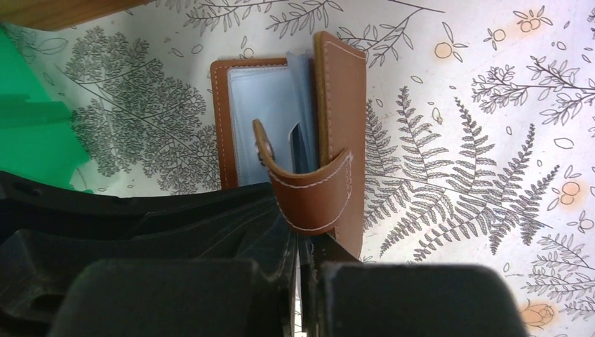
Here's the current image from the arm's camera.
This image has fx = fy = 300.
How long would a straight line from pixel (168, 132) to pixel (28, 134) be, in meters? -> They're about 0.069m apart.
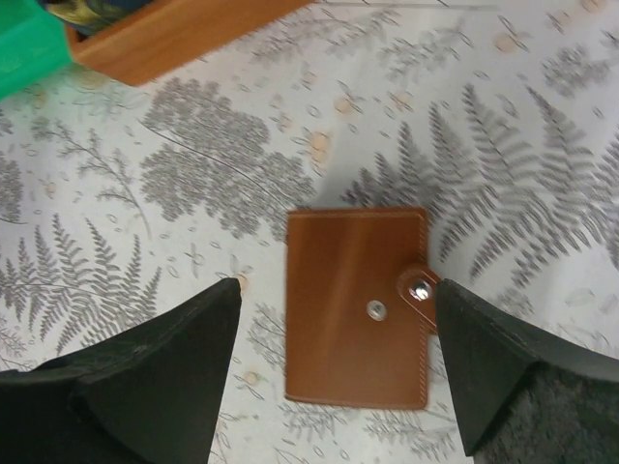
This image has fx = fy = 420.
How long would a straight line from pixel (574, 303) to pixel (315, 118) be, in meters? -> They're about 0.166m apart.
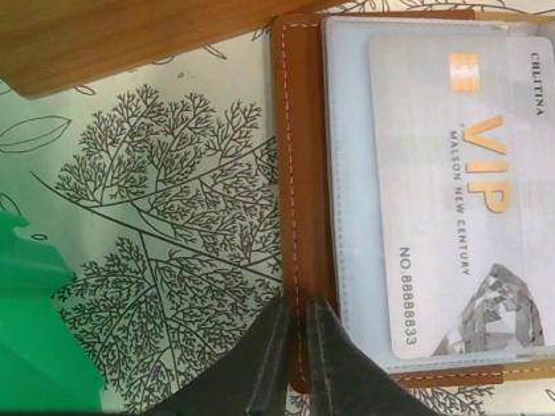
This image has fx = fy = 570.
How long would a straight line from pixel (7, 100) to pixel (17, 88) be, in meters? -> They're about 0.011m apart.
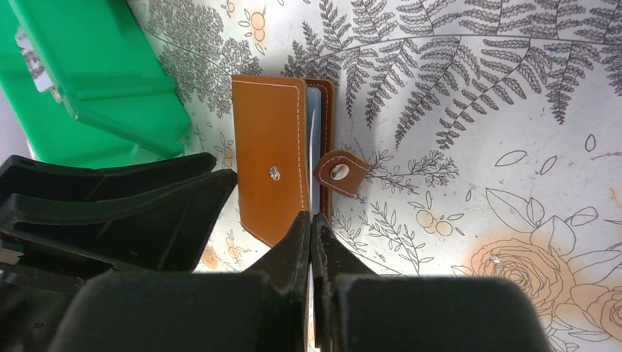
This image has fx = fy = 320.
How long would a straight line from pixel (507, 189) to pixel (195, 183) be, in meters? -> They're about 0.173m apart.
